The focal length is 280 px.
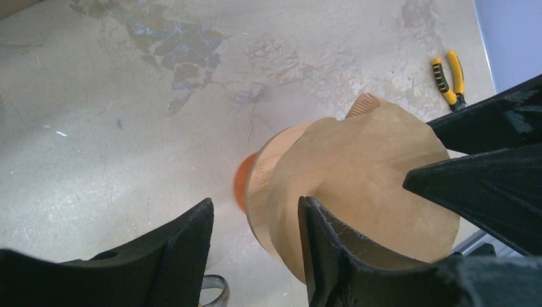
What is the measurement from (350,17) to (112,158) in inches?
14.72

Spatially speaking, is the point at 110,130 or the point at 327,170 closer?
the point at 327,170

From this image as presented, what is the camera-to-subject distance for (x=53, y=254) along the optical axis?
0.893 feet

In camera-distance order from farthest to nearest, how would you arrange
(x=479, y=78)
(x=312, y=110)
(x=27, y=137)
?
1. (x=479, y=78)
2. (x=312, y=110)
3. (x=27, y=137)

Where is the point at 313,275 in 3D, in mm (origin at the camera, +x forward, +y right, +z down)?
(100, 14, 44)

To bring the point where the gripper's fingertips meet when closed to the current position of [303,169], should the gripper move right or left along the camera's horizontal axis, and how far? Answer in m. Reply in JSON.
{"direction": "right", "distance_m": 0.023}

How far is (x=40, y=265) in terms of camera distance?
0.122 ft

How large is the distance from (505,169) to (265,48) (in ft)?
0.991

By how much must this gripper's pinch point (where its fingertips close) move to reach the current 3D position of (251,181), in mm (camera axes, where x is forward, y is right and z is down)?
(55, -10, -6)

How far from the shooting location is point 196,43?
0.326 meters

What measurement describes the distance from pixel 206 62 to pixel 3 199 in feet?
0.801

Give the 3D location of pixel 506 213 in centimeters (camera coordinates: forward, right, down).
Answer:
(12.8, 10.9, 2.7)

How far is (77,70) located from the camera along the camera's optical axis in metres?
0.282

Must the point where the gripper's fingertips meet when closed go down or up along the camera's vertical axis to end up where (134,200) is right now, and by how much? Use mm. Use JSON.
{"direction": "down", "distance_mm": 25}

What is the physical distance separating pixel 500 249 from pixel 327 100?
1.508 feet

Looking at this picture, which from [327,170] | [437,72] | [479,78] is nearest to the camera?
[327,170]

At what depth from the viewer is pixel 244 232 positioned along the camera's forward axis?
34.4 cm

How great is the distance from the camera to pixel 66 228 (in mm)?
277

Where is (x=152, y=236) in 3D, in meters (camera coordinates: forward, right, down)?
(0.090, -0.041, 0.027)

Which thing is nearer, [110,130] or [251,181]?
[251,181]

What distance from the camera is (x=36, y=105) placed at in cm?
26.9

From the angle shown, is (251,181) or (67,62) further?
(67,62)

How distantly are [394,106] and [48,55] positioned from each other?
1.071 feet

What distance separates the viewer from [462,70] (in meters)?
0.495

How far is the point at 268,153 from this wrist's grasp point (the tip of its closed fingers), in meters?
0.066

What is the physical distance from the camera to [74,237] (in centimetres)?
27.9

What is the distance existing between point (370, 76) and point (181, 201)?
12.79 inches
